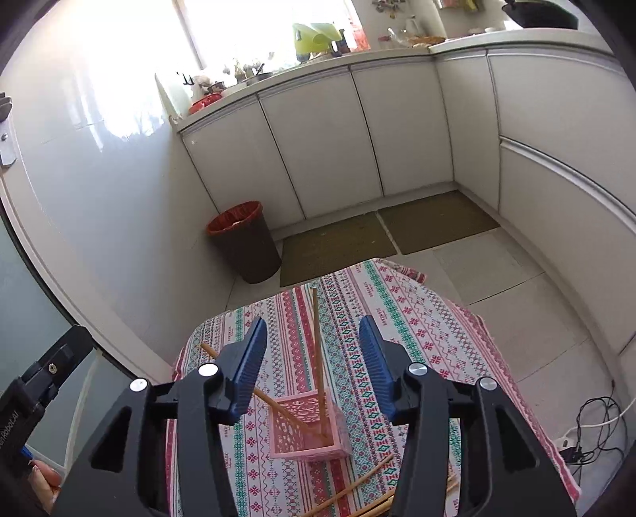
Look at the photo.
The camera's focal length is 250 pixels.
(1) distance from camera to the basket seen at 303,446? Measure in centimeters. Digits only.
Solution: 26.7
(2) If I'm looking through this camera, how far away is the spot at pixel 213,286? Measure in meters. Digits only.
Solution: 0.967
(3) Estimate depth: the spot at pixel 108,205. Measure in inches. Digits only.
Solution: 19.4
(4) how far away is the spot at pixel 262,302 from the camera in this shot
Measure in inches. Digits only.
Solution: 21.4
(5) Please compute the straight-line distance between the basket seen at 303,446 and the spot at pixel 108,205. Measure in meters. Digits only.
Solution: 0.733
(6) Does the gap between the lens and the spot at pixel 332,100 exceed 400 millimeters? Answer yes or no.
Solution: yes
